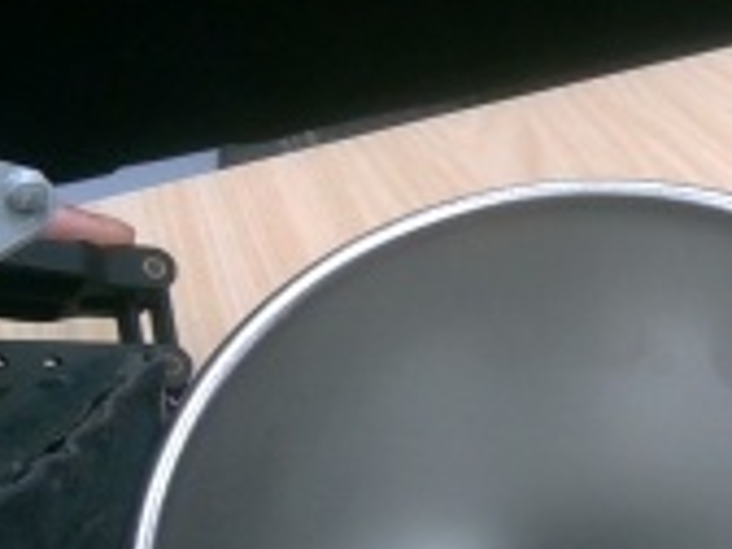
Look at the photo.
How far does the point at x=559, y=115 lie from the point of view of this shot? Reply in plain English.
Roughly 34.5 centimeters.
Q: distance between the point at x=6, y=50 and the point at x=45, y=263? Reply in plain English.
Approximately 51.2 centimeters.
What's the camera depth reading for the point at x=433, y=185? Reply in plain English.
About 32.1 centimeters from the camera.
